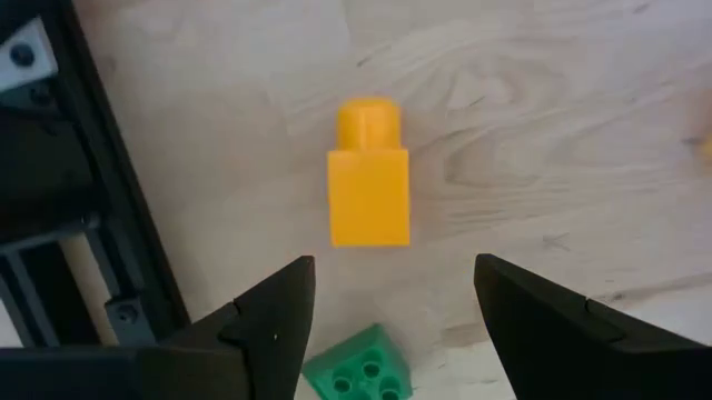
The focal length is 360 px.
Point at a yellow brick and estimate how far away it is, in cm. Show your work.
Pixel: (369, 183)
Endpoints: (368, 98), (368, 246)
Size in the image = 246 - 98 = 148 px
True size ≈ 6.2 cm
Distance from the camera = focal length × true size / size in the image = 360 × 6.2 / 148 = 15.1 cm
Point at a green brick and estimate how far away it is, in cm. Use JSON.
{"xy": [355, 368], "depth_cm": 17.5}
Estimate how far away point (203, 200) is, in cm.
18.4
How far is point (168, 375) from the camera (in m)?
0.04
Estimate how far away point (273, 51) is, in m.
0.17
